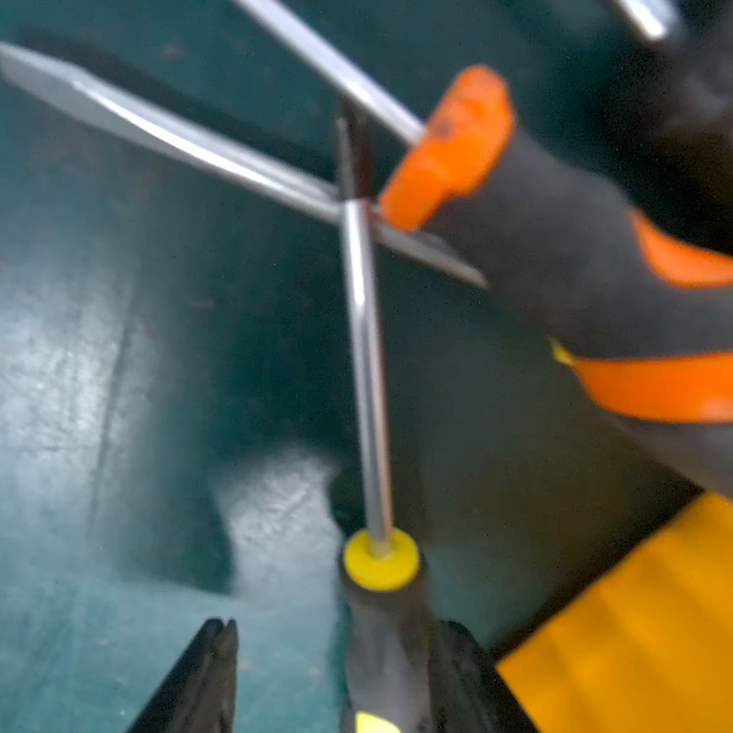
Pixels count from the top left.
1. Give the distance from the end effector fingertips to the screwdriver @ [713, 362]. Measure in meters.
My estimate: 0.080m.
